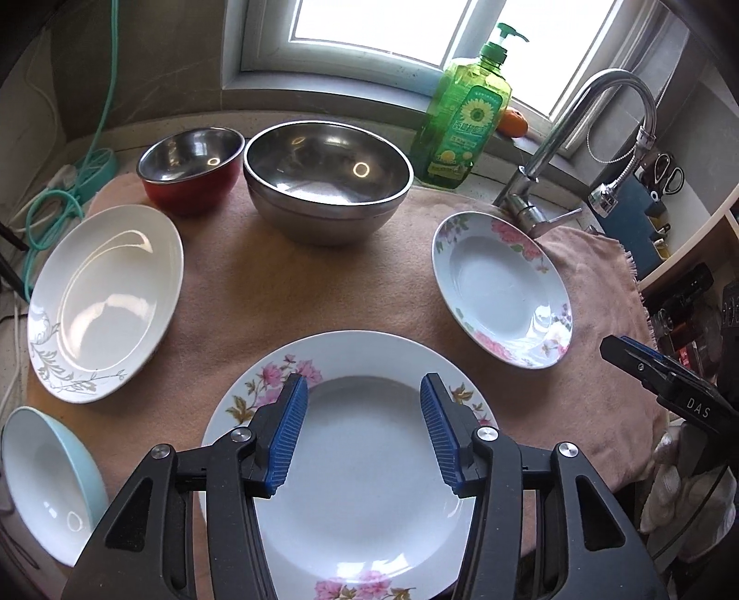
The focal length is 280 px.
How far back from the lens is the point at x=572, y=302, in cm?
31.6 cm.
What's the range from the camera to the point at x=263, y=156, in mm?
213 mm.
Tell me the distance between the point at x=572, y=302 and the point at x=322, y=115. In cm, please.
45.7 cm.
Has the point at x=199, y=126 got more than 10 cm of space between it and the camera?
Yes.
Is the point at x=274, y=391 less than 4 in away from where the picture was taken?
No.
